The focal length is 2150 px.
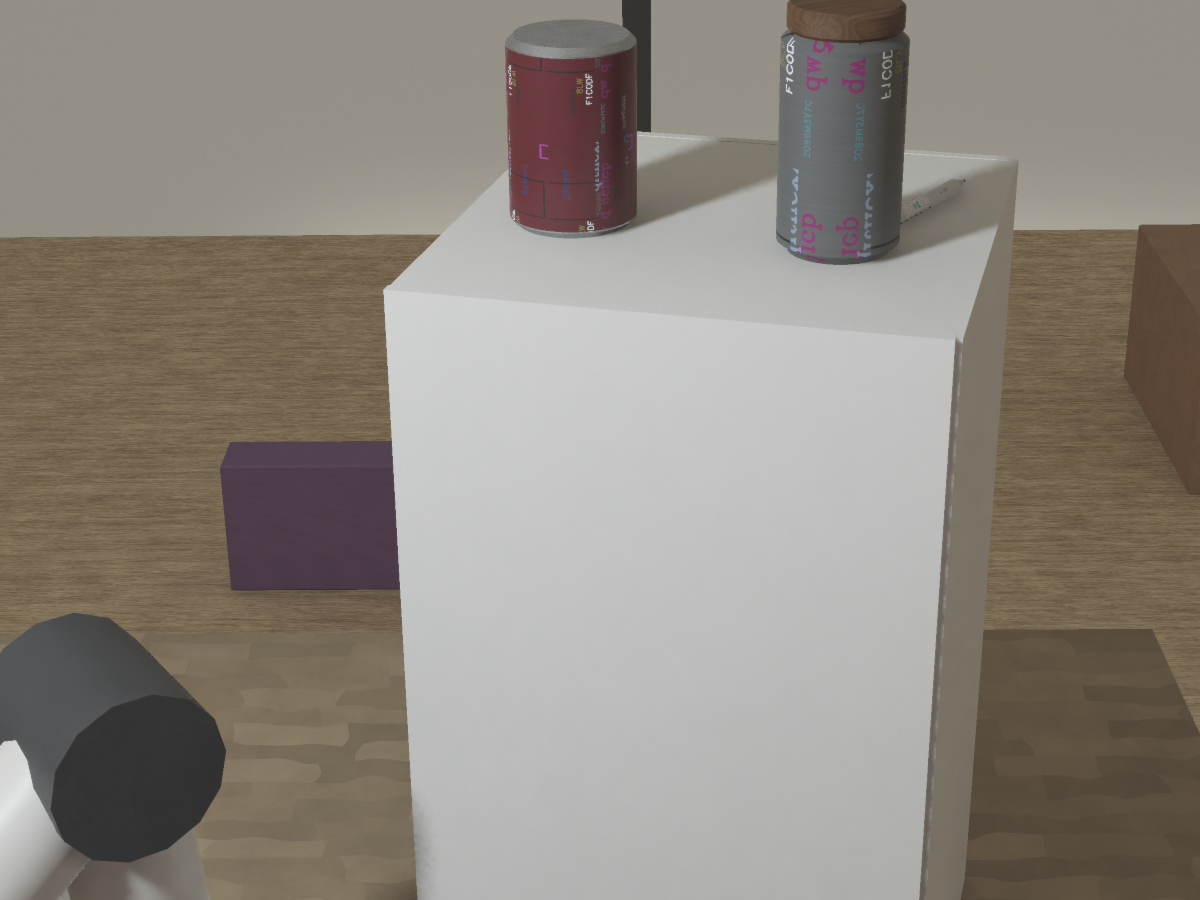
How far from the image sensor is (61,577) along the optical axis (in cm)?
379.7

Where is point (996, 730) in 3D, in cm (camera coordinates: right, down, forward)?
(32.5, 23.0, 176.1)

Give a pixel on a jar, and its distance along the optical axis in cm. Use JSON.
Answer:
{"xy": [842, 129], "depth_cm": 114.0}

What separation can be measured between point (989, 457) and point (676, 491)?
0.299 m

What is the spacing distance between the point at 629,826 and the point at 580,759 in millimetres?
51

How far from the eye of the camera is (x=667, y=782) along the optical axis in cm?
123.2

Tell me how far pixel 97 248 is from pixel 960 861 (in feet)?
13.881

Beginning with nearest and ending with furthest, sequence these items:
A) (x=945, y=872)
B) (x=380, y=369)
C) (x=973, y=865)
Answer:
(x=945, y=872)
(x=973, y=865)
(x=380, y=369)

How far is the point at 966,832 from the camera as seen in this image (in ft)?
5.059

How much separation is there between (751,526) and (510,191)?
24.7 cm

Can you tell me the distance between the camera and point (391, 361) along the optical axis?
3.824 ft

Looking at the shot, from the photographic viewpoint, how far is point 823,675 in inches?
46.28

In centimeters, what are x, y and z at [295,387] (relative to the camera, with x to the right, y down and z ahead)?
(-64.7, -13.3, 456.2)

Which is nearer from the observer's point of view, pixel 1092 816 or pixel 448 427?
pixel 448 427

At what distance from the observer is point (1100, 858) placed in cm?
160.0

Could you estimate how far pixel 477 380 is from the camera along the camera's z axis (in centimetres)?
115.7

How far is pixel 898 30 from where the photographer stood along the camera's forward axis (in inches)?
44.63

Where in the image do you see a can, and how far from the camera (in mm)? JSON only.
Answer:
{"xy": [572, 127], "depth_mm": 1191}

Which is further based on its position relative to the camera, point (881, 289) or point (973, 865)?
point (973, 865)
